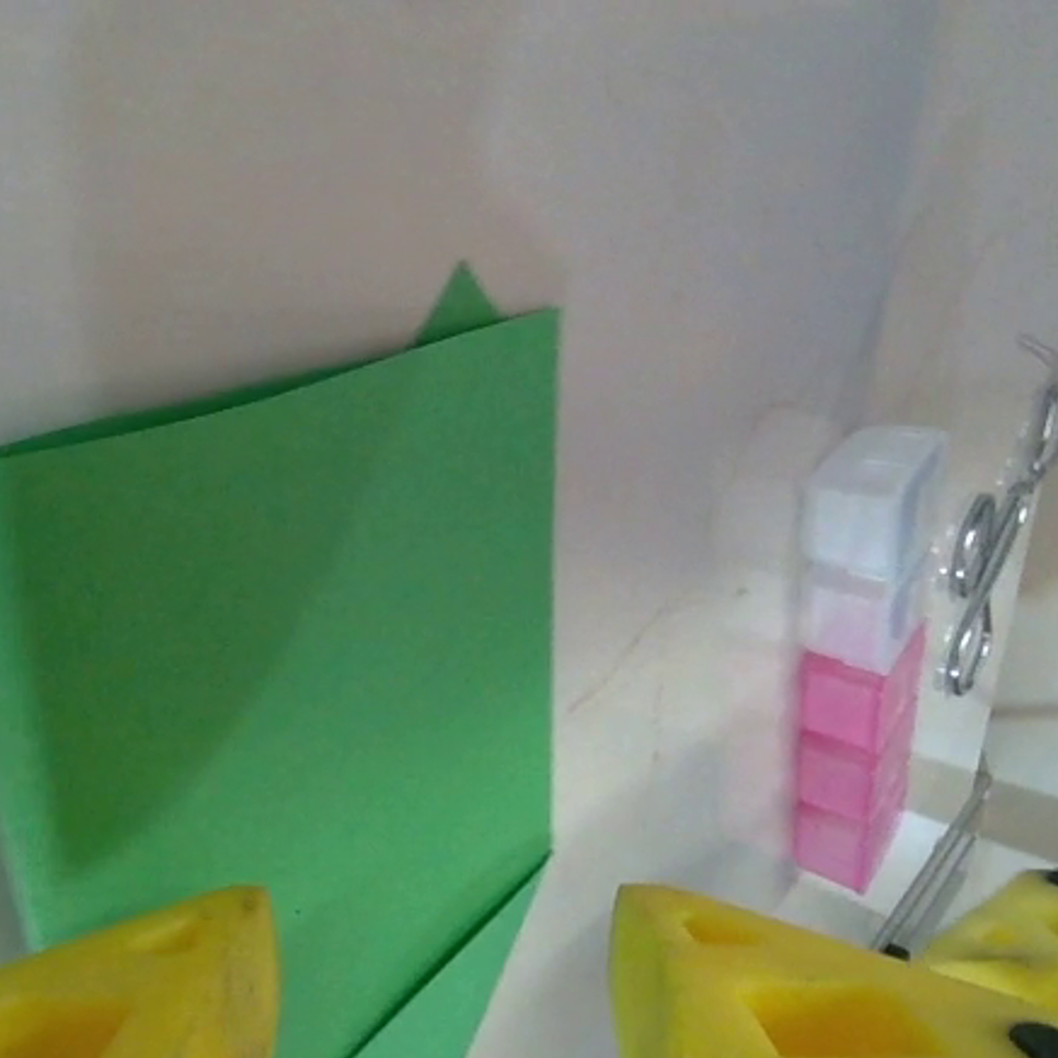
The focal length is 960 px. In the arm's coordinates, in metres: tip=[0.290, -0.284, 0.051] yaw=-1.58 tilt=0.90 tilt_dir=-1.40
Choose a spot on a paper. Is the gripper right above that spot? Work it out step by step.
Paper: at (282, 679)
Going straight down, the gripper lands at: (233, 824)
Gap right in the picture ≈ 0.009 m
Gap up in the picture ≈ 0.016 m
Picture right, in the arm's axes = (cos(yaw), sin(yaw)) = (cos(-1.58), sin(-1.58)) = (-0.009, -1.000)
Picture up, in the arm's axes = (-sin(yaw), cos(yaw)) = (1.000, -0.009)
Move = gap right · picture right + gap up · picture up = 0.009 · (-0.009, -1.000) + 0.016 · (1.000, -0.009) = (0.016, -0.009) m
New position = tip + move = (0.290, -0.284) + (0.016, -0.009) = (0.306, -0.293) m
Distance to move = √(0.016² + (-0.009)²) = 0.018 m
Lined up (within 0.02 m)? 0.018 < 0.02, so yes
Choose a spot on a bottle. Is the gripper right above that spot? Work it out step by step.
Bottle: at (858, 679)
Going straight down, the gripper lands at: (233, 824)
Gap right in the picture ≈ 0.195 m
Gap up in the picture ≈ -0.044 m (measured in the arm's xy plane; from this camera angle, the point appears above the landing spot)
Picture right, in the arm's axes = (cos(yaw), sin(yaw)) = (cos(-1.58), sin(-1.58)) = (-0.009, -1.000)
Picture up, in the arm's axes = (-sin(yaw), cos(yaw)) = (1.000, -0.009)
Move = gap right · picture right + gap up · picture up = 0.195 · (-0.009, -1.000) + (-0.044) · (1.000, -0.009) = (-0.046, -0.195) m
New position = tip + move = (0.290, -0.284) + (-0.046, -0.195) = (0.244, -0.479) m
Distance to move = √((-0.046)² + (-0.195)²) = 0.200 m
Lined up (within 0.02 m)? 0.200 ≥ 0.02, so no
